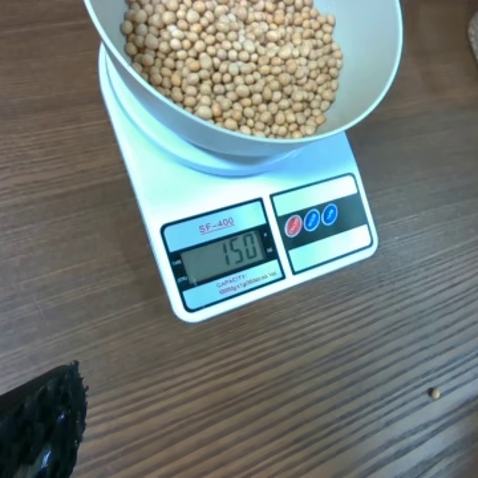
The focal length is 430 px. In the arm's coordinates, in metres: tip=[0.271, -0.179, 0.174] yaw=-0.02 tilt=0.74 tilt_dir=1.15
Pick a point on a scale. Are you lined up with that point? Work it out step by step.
Scale: pixel (259, 223)
Spot straight below the gripper: (192, 355)
Error right in the image ~ 0.035 m
Error up in the image ~ 0.083 m
Image right, in the arm's axes = (cos(yaw), sin(yaw)) = (cos(-0.02), sin(-0.02)) = (1.000, -0.020)
Image up, in the arm's axes = (-sin(yaw), cos(yaw)) = (0.020, 1.000)
Move = error right * image right + error up * image up = 0.035 * (1.000, -0.020) + 0.083 * (0.020, 1.000) = (0.037, 0.082) m
Goal = tip + move = (0.271, -0.179) + (0.037, 0.082) = (0.308, -0.097) m
Distance to move = sqrt(0.037**2 + 0.082**2) = 0.090 m
Lined up (within 0.02 m)? 0.090 >= 0.02, so no
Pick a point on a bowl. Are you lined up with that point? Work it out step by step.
Bowl: pixel (368, 28)
Spot straight below the gripper: (192, 355)
Error right in the image ~ 0.084 m
Error up in the image ~ 0.195 m
Image right, in the arm's axes = (cos(yaw), sin(yaw)) = (cos(-0.02), sin(-0.02)) = (1.000, -0.020)
Image up, in the arm's axes = (-sin(yaw), cos(yaw)) = (0.020, 1.000)
Move = error right * image right + error up * image up = 0.084 * (1.000, -0.020) + 0.195 * (0.020, 1.000) = (0.088, 0.193) m
Goal = tip + move = (0.271, -0.179) + (0.088, 0.193) = (0.359, 0.014) m
Distance to move = sqrt(0.088**2 + 0.193**2) = 0.212 m
Lined up (within 0.02 m)? 0.212 >= 0.02, so no
